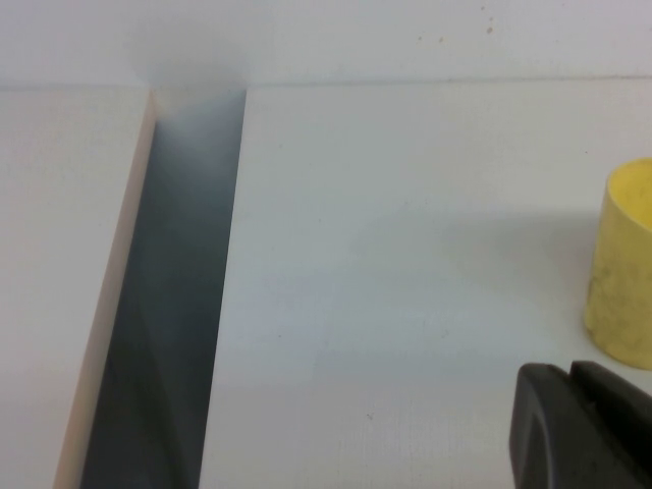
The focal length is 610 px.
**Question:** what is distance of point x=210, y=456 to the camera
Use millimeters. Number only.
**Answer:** 277

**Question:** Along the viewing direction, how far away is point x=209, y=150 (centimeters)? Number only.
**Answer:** 60.7

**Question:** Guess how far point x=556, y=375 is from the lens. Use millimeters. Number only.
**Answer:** 103

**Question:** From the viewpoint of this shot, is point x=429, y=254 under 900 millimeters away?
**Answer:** yes

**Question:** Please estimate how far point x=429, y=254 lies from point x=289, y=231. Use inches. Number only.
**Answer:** 3.6

